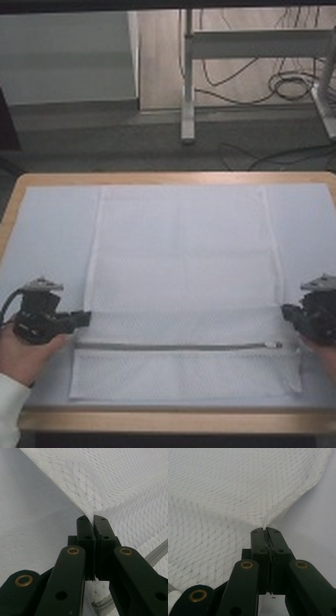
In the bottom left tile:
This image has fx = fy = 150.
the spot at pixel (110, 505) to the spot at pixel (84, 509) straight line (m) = 0.042
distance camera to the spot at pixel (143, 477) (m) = 0.196
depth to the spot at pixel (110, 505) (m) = 0.154
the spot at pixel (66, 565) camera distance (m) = 0.066
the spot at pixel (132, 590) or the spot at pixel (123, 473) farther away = spot at pixel (123, 473)
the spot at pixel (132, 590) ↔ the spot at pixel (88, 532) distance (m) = 0.042
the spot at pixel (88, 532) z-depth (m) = 0.091
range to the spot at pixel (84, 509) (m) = 0.122
